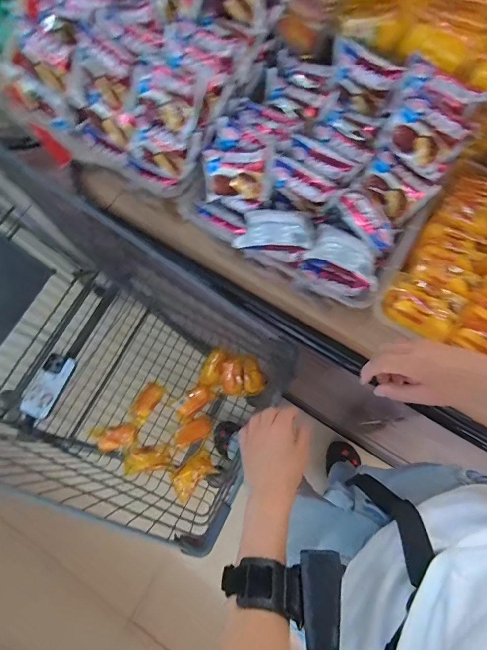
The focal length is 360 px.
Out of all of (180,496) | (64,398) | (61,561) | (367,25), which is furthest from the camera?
(61,561)

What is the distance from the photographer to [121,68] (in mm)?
458

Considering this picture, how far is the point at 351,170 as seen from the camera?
1.620 feet

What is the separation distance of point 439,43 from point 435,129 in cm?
9.3

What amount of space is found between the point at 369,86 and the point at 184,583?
131.4cm

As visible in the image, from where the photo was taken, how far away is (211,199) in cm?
52.6

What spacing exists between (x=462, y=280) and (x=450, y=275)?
1.7cm

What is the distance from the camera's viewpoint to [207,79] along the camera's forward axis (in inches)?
18.42

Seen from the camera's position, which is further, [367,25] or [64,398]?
[64,398]

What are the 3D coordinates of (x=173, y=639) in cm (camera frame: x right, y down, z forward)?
(-20.3, 90.8, 105.3)

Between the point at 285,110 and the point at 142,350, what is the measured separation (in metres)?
0.603

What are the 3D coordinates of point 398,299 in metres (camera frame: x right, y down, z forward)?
(0.199, -0.033, 0.467)

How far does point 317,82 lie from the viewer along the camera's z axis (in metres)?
0.532

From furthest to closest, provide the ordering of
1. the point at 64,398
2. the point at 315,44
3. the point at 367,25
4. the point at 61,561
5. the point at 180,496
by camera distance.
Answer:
the point at 61,561, the point at 64,398, the point at 180,496, the point at 315,44, the point at 367,25

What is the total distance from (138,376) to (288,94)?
0.656 metres

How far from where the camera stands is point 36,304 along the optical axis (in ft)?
2.646

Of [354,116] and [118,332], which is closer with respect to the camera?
[354,116]

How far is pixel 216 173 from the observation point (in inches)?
19.59

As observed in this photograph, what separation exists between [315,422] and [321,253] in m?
0.884

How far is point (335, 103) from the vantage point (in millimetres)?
522

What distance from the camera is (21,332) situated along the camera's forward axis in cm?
80.1

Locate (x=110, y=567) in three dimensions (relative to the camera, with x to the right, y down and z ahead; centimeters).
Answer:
(-41.6, 76.0, 114.4)

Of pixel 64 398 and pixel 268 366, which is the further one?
pixel 268 366
